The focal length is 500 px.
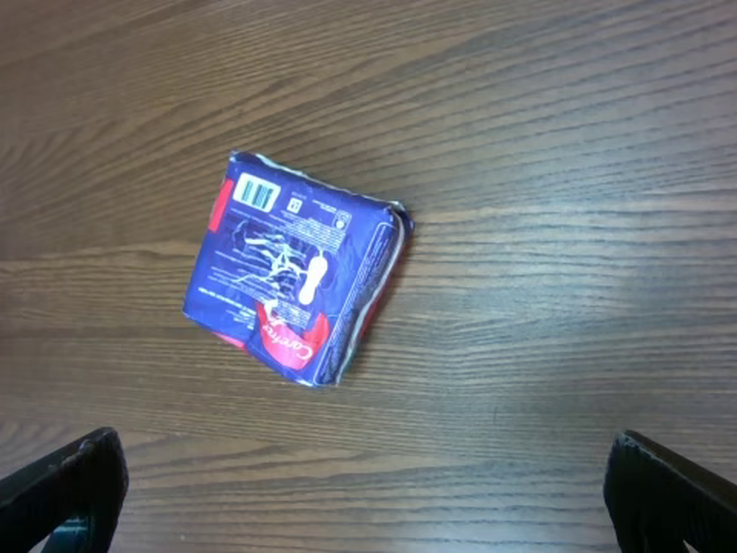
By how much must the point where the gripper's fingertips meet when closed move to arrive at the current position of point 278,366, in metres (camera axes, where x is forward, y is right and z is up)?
(0.223, -0.056, -0.023)

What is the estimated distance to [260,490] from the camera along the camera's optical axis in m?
0.379

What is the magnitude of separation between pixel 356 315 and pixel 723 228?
21.6 cm

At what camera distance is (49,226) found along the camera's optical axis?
482 millimetres

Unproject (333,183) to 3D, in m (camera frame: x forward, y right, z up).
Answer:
(0.370, -0.026, 0.069)

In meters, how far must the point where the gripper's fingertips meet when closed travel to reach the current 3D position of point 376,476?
0.271

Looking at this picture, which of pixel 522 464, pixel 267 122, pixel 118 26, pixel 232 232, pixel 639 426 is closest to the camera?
pixel 639 426

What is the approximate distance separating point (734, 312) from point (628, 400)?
0.074 meters

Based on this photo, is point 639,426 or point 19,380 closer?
point 639,426

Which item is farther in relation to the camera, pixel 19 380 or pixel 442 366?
pixel 19 380

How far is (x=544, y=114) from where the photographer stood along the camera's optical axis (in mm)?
318

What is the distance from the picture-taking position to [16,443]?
1.588 ft

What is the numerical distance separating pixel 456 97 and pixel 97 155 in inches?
13.36

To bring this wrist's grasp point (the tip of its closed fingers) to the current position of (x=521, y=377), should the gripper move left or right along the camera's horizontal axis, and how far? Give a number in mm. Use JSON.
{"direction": "right", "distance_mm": 97}

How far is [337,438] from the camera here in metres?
0.358

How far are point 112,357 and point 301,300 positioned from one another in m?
0.236

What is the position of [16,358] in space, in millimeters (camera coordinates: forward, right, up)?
(491, -353, -82)

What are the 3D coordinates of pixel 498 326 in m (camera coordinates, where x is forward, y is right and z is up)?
(0.321, 0.083, -0.032)

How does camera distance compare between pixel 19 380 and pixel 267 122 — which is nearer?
pixel 267 122

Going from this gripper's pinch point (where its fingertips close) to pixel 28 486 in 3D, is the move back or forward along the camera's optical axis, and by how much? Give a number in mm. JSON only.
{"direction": "back", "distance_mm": 26}

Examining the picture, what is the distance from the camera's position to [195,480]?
0.402 m

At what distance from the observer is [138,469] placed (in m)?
0.425

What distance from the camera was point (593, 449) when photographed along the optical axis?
29.6 centimetres

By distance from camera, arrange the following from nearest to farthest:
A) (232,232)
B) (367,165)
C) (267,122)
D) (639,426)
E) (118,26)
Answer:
(639,426)
(232,232)
(367,165)
(267,122)
(118,26)

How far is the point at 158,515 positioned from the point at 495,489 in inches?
11.12

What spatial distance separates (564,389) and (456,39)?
0.795ft

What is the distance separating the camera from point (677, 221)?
0.287 metres
